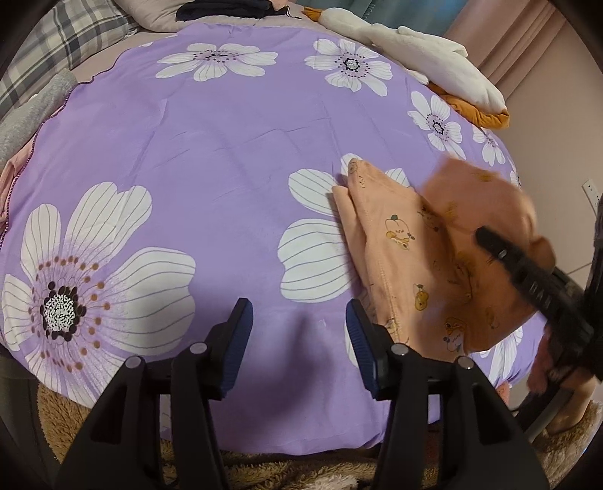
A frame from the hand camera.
Say the depth of point column 275, row 142. (in centimeters)
25.6

distance camera point column 384, row 102
(in centimeters)
44.1

Taking point column 126, row 315 as the reference, how far behind it is the purple sheet located at column 226, row 150 in depth? (in centimeters)
9.8

distance from camera to point column 407, row 86? (in centimeters)
48.2

Which one is deeper in the image, point column 204, row 253 or point column 207, row 146?
point column 207, row 146

Checking: how far is point column 118, row 278 from my camera right now? (in centimeters)
13.5

What is the distance between point column 207, row 146 and the purple sheet located at column 226, row 150, measured point to point? (in centimeters)
2.3

